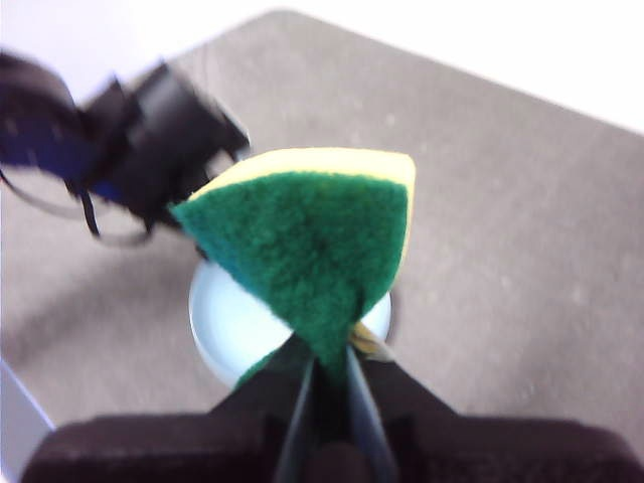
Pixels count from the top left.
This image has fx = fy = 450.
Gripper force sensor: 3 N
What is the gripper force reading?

3 N

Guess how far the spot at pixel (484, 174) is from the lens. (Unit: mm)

About 624 millimeters

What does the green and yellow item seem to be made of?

It seems to be made of soft, spongy material with a fuzzy green side.

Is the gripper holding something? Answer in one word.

Yes

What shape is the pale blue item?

Round

